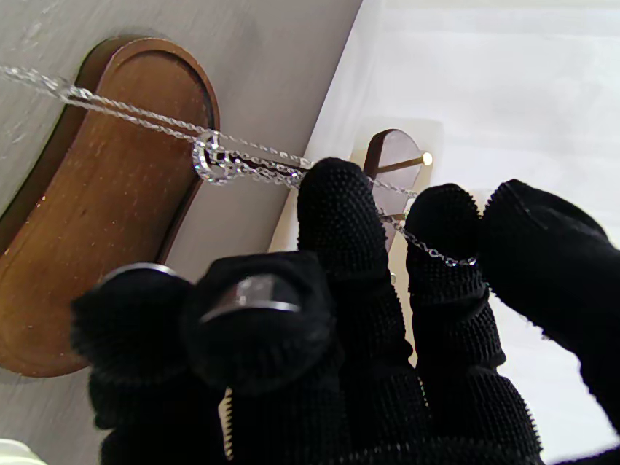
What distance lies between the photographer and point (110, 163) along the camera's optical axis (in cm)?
28.1

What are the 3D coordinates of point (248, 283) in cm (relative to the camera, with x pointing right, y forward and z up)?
(-0.9, 6.3, -0.8)

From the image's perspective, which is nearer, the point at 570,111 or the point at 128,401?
the point at 128,401

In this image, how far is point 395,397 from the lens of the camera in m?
0.090

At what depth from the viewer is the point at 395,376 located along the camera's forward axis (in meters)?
0.093

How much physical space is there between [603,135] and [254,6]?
43.7 centimetres

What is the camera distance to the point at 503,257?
7.5cm

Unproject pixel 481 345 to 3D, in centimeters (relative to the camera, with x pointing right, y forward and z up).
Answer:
(4.7, 10.3, -3.1)

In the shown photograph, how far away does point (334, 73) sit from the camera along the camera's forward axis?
0.635 m

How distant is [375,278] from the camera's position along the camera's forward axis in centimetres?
9.4

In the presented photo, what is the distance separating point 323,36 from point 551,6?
0.331 meters

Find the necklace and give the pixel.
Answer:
[211,155]

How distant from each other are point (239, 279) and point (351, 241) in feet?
0.107

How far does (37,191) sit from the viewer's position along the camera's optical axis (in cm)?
24.2

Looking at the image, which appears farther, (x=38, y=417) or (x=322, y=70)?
(x=322, y=70)

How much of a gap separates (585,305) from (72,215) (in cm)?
28.0

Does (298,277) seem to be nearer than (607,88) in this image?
Yes

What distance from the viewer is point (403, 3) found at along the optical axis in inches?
24.57
